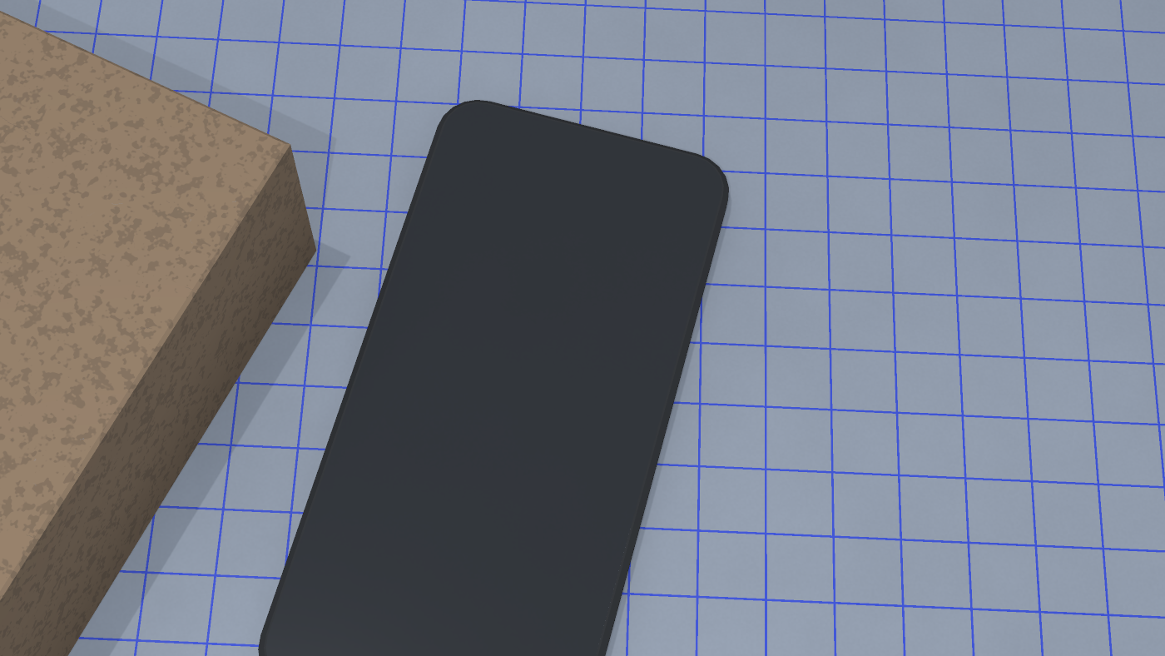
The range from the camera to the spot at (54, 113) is 42 centimeters.
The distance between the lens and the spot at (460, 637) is 42 centimeters.
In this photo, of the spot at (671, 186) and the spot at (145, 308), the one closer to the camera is the spot at (145, 308).
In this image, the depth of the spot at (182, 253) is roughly 40 centimeters.
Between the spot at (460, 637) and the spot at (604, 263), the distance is 10 centimeters.
